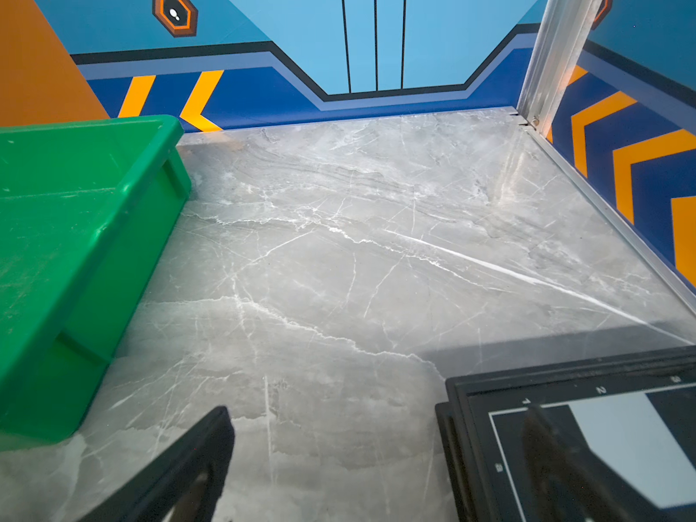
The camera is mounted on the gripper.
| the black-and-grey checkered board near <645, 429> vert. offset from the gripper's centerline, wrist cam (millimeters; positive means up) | -27 |
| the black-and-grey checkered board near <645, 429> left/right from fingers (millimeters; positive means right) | 111 |
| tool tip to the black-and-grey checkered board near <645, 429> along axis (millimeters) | 17 |
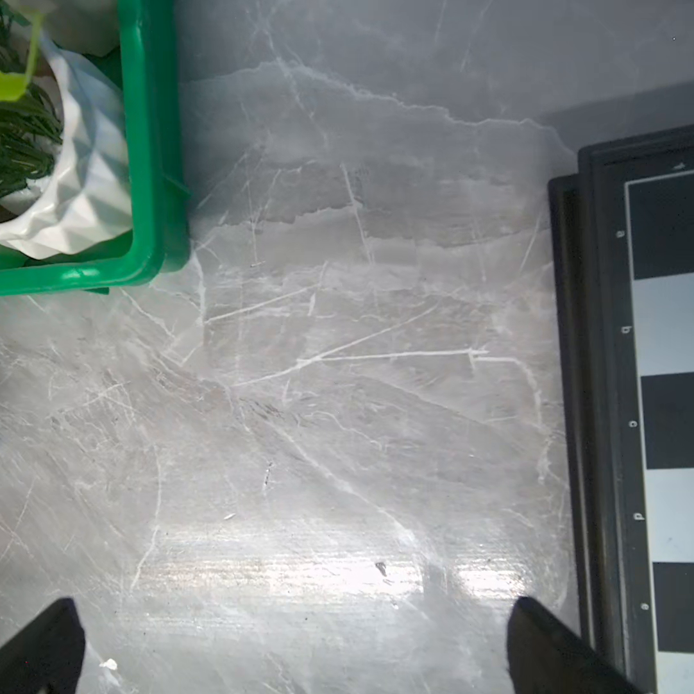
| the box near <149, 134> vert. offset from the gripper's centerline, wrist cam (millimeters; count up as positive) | 92 |
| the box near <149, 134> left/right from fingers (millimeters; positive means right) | -66 |
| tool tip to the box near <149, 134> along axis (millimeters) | 153 |
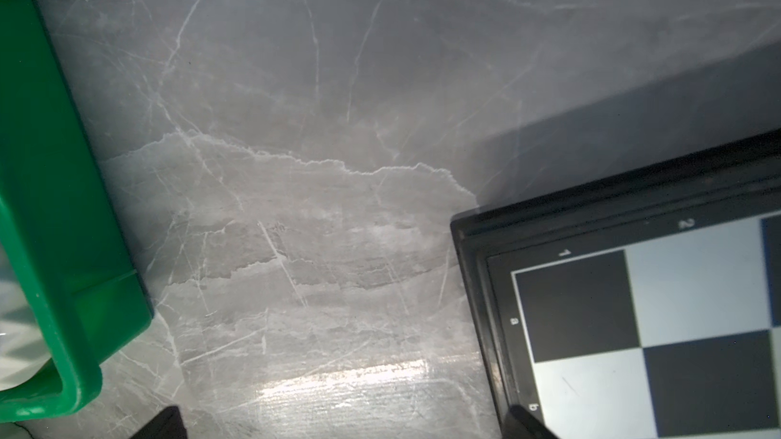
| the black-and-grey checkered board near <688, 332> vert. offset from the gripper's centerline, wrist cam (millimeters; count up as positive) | 12 |
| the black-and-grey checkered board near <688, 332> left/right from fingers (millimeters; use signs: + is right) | 118 |
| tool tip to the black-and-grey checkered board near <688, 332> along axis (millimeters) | 24 |
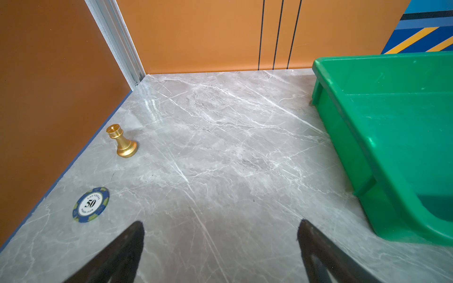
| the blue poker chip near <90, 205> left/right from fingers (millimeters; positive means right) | -160 |
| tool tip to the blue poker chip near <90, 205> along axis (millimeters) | 76 |
